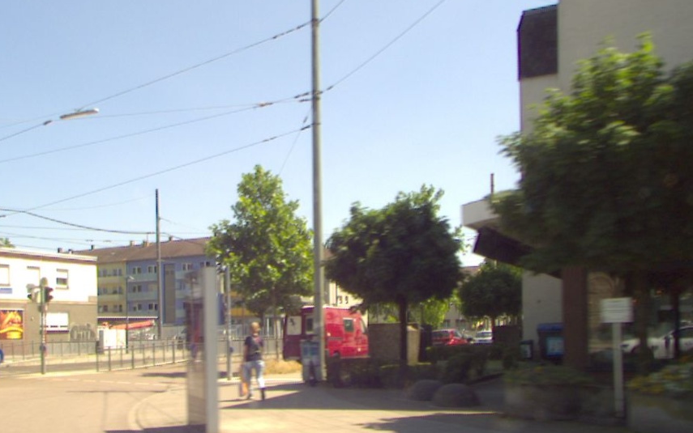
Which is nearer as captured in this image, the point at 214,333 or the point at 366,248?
the point at 214,333

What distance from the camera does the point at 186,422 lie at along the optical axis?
12.6 m

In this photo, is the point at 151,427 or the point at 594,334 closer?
the point at 151,427

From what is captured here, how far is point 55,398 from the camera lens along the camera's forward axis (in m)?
17.9

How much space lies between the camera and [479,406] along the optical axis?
534 inches

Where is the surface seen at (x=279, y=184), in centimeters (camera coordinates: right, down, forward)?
(-249, -109, 2896)

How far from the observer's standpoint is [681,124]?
1025 centimetres

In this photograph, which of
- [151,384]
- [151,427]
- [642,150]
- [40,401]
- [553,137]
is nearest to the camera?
[642,150]

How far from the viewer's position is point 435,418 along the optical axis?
40.5ft

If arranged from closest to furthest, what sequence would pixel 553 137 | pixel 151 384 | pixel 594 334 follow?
pixel 553 137 → pixel 594 334 → pixel 151 384

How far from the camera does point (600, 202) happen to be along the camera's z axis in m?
10.5

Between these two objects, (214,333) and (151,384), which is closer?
(214,333)

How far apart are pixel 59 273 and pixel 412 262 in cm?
4339

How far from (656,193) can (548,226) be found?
1.34 metres

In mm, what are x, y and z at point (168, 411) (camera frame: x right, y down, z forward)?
(-3376, 3546, 14527)

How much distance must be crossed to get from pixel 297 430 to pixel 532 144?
5.25 meters

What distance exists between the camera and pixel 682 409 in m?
9.57

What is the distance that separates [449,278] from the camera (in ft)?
62.1

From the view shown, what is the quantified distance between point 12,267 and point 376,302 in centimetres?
4016

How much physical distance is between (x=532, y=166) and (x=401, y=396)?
18.9 ft

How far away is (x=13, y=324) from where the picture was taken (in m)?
51.1

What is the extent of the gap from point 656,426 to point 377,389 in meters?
8.85

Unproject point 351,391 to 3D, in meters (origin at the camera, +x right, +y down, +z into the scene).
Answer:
(0.10, 3.72, 17.51)
